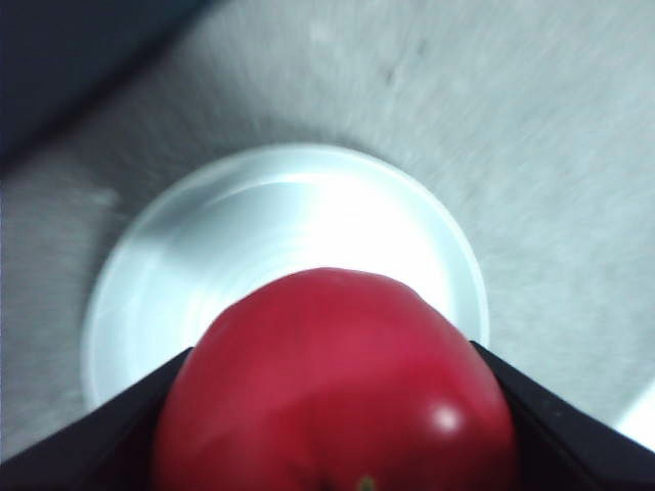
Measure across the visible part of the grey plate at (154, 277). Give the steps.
Real span ~ 17.6 cm
Edge pixels: (92, 293), (461, 232)
Span in the image = sqrt((461 - 92)**2 + (293 - 232)**2) = 374 px
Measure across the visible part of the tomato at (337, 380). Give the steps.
Real span ~ 6.0 cm
Edge pixels: (175, 380), (495, 380)
Span in the image = 495 - 175 = 320 px
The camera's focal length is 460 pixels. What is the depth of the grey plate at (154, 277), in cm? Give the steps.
Depth = focal length * real span / span in the image = 460 * 17.6 / 374 = 21.6 cm
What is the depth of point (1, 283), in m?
0.204
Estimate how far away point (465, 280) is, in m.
0.246
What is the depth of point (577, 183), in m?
0.273
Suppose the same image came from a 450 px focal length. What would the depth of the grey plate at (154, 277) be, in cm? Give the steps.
Depth = focal length * real span / span in the image = 450 * 17.6 / 374 = 21.2 cm
